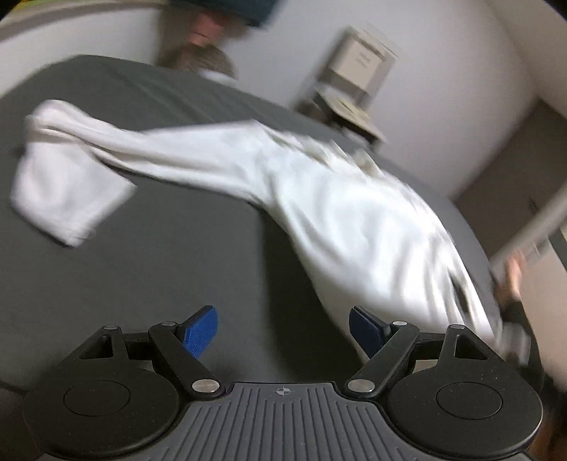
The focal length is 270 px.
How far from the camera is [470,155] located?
2.049m

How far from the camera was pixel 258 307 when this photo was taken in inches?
9.19

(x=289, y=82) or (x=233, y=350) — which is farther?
(x=289, y=82)

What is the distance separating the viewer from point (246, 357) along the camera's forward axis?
196 millimetres

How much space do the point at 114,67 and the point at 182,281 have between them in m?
0.521

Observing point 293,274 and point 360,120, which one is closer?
point 293,274

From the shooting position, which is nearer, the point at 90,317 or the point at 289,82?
the point at 90,317

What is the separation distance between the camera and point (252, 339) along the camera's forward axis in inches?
8.26

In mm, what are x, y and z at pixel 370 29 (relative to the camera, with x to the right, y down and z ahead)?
(591, -1418, 1252)

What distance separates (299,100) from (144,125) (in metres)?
1.610

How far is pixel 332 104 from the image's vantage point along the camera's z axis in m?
1.354

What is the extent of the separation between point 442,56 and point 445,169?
115.2 centimetres

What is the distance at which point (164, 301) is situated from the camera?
189 mm

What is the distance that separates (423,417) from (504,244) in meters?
2.750

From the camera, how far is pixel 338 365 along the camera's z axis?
0.232 m

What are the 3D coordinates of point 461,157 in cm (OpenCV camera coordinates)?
(177.8, -83.6, 207.1)

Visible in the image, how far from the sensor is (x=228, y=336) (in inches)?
7.90

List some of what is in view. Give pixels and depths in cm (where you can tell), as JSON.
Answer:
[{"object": "white long-sleeved garment", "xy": [319, 199]}, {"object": "dark grey table", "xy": [142, 270], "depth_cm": 19.4}]
